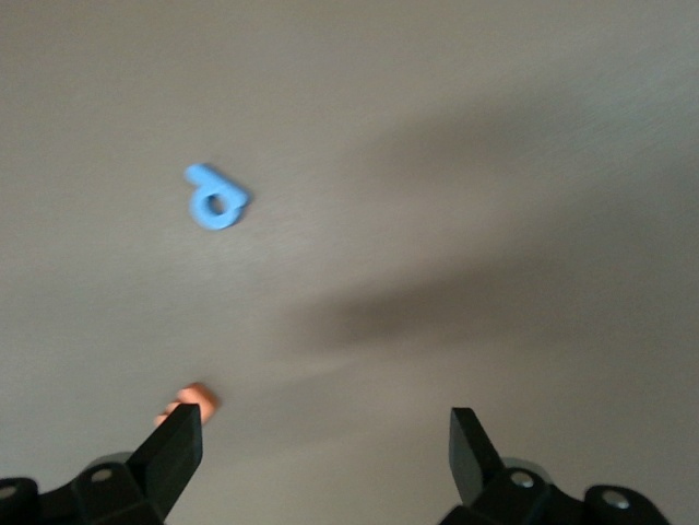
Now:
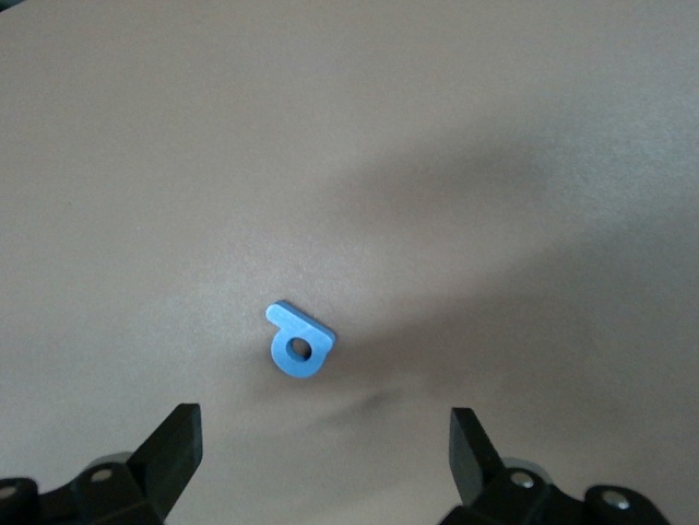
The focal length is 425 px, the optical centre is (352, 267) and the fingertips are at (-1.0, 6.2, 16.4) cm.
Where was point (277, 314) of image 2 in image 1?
[198, 173]
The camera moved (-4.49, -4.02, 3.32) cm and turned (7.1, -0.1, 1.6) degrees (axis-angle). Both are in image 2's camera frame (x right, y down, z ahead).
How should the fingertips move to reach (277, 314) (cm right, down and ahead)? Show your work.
In image 1: (198, 173)
Lens distortion: small
Corrected for the turn = (198, 173) rotated by (-7.1, 0.1, -1.6) degrees = (200, 231)
Shift in y = 231 − 314 = -83 px
Pixels from centre = 231 − 267 = -36 px
Depth = (focal length × move down − pixels from centre × move ahead) ÷ shift = (425 × (-4.02) − (-36) × 3.32) ÷ (-83) = (-1708.5 − (-119.52)) ÷ (-83) = -1588.98 ÷ (-83) = 19.1 cm
Right of the camera = (x − centre x) × depth ÷ focal length = (277 − 352) × 19.1 ÷ 425 = -3.4 cm
Down from the camera = (y − centre y) × depth ÷ focal length = (314 − 267) × 19.1 ÷ 425 = 2.1 cm
From the fingertips = (right, down, depth) − fingertips = (-3.4, 2.1, 19.1) − (-1.0, 6.2, 16.4) = (-2.4, -4.1, 2.7) cm
Would the fingertips close on that exact spot? no
